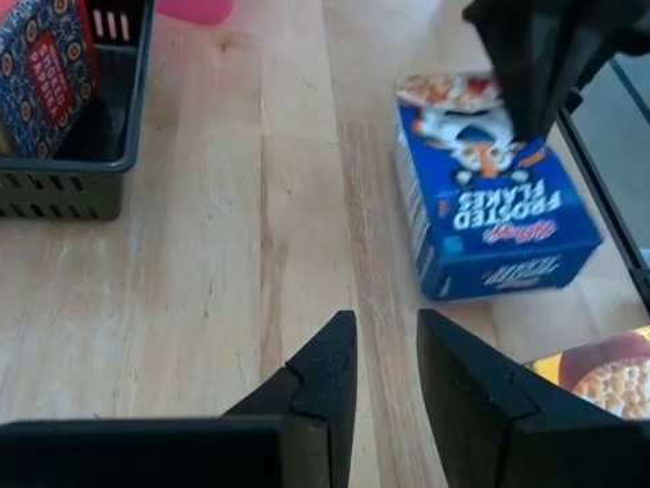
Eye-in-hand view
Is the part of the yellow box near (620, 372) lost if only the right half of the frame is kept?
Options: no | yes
no
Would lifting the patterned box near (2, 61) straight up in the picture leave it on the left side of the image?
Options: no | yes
yes
